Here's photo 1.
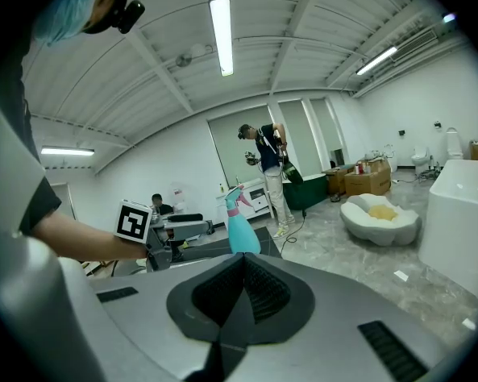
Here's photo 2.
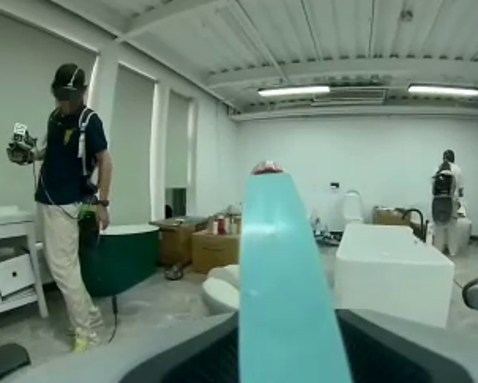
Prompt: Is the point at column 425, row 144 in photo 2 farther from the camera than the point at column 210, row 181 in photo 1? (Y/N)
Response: Y

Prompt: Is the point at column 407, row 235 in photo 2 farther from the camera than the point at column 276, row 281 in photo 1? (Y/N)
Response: Y

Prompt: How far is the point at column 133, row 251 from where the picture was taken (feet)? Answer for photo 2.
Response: 7.9 feet

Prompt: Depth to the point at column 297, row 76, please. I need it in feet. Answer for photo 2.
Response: 11.2 feet

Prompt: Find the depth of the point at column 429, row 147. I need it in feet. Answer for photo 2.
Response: 11.9 feet

